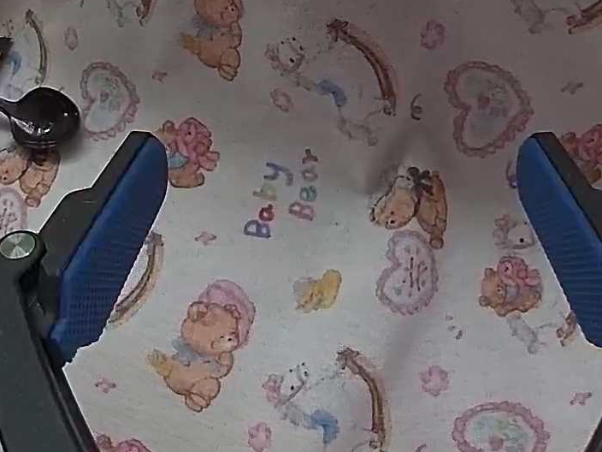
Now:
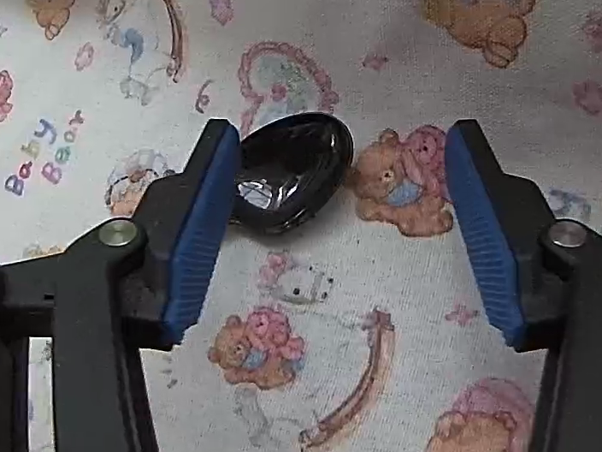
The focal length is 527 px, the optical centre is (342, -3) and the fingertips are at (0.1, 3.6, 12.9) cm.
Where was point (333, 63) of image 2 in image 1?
[136, 76]
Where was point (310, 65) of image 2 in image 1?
[123, 78]
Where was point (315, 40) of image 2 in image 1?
[125, 61]
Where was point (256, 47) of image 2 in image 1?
[91, 65]
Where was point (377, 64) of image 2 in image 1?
[160, 77]
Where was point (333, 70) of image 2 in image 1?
[136, 81]
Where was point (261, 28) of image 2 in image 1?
[94, 53]
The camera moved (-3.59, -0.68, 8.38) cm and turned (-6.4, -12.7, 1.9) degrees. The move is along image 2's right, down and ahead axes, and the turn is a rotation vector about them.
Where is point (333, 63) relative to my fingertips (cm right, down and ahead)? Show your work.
In image 1: (136, 76)
Lens distortion: too large to triangulate
Depth ≈ 14.4 cm
Right of the camera = (x - centre x) × depth / focal length = (333 - 342) × 14.4 / 527 = -0.2 cm
Down from the camera = (y - centre y) × depth / focal length = (63 - (-3)) × 14.4 / 527 = 1.8 cm
Offset = (right, down, depth) - fingertips = (-0.2, 1.8, 14.4) - (0.1, 3.6, 12.9) = (-0.3, -1.8, 1.5) cm
Would the fingertips close on that exact spot? no
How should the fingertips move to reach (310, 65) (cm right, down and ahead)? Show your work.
In image 1: (123, 78)
Lens distortion: too large to triangulate
Depth ≈ 14.8 cm
Right of the camera = (x - centre x) × depth / focal length = (310 - 342) × 14.8 / 527 = -0.9 cm
Down from the camera = (y - centre y) × depth / focal length = (65 - (-3)) × 14.8 / 527 = 1.9 cm
Offset = (right, down, depth) - fingertips = (-0.9, 1.9, 14.8) - (0.1, 3.6, 12.9) = (-1.0, -1.7, 1.9) cm
Would the fingertips close on that exact spot? no
